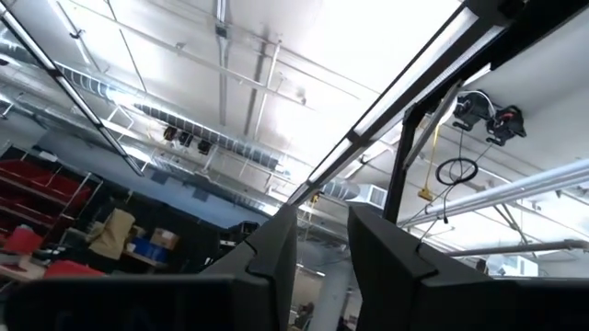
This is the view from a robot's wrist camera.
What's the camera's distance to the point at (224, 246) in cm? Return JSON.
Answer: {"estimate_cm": 65}
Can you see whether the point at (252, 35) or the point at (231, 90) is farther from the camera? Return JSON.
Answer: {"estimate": "point at (231, 90)"}
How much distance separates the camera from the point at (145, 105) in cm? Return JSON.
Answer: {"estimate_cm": 369}
